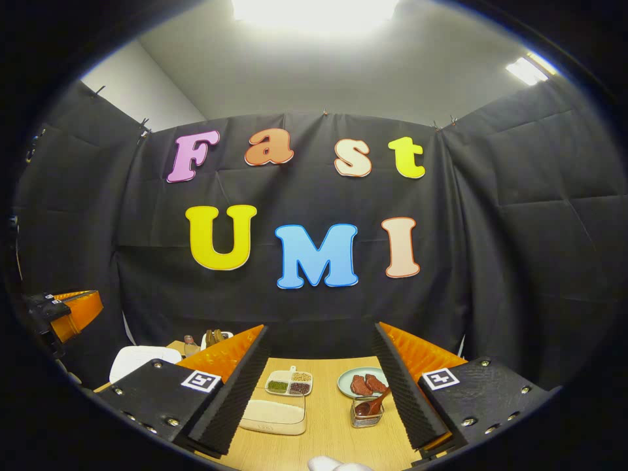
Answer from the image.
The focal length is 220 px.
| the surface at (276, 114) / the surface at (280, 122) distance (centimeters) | 8.9 |
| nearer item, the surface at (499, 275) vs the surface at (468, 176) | surface at (499, 275) |
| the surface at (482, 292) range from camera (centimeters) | 67.1 |
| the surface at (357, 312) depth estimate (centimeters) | 83.8 |
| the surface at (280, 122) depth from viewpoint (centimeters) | 97.1 |
